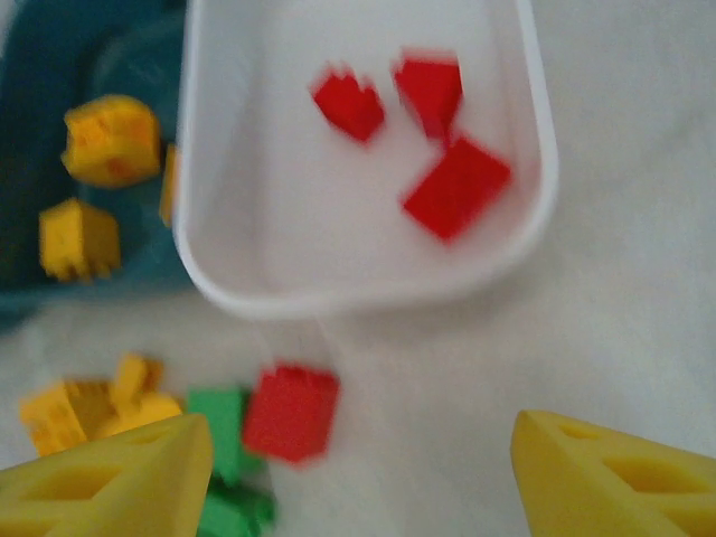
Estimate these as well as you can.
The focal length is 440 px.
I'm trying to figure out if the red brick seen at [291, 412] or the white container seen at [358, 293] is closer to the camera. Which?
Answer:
That's the white container.
